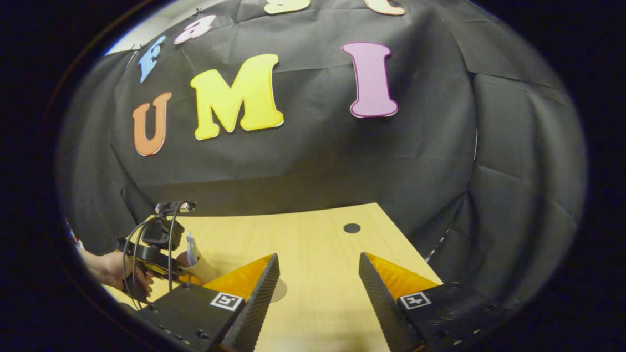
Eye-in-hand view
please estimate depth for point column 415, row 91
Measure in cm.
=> 46.7
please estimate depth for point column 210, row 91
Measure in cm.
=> 49.6
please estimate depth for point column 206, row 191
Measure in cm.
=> 57.5
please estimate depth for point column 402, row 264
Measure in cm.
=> 33.9
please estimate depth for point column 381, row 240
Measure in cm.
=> 43.4
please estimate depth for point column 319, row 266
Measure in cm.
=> 37.3
